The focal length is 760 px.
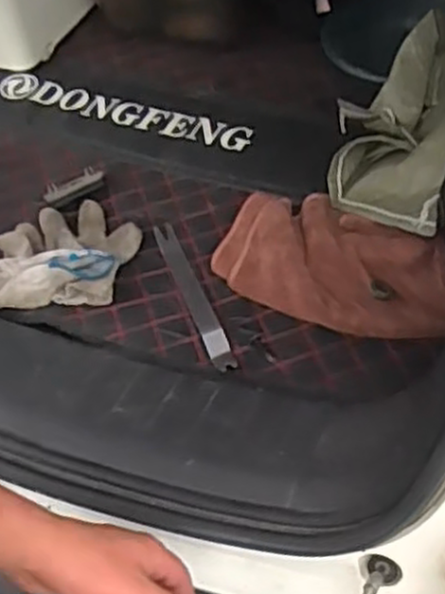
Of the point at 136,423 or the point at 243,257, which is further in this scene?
the point at 243,257

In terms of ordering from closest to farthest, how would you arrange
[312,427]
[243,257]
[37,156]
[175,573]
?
[175,573]
[312,427]
[243,257]
[37,156]

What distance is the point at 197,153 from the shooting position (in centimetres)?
97.8

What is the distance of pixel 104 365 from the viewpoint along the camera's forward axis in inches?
29.36

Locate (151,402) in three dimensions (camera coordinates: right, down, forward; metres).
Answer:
(-0.066, 0.098, 0.711)

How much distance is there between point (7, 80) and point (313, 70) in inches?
17.02

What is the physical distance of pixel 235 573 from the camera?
2.101 feet

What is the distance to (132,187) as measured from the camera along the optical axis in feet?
3.126

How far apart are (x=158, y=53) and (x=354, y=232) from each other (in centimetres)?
47.7

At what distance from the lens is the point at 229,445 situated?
0.667 m

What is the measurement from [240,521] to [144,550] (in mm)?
141

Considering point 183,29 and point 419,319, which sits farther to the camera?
point 183,29

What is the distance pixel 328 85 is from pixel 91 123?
0.319 m

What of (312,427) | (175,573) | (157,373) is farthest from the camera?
(157,373)

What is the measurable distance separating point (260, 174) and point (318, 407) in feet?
1.214

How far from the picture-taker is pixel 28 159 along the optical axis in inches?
40.38

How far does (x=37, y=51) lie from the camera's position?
3.658 feet

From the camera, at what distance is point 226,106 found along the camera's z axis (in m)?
1.022

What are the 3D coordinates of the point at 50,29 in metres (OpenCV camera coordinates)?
(-0.239, -0.373, 1.114)

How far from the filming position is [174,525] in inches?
25.36

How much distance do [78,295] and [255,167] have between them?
0.950 feet

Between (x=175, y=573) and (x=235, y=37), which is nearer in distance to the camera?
(x=175, y=573)

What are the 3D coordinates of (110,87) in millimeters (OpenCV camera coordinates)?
(-154, -289, 1090)
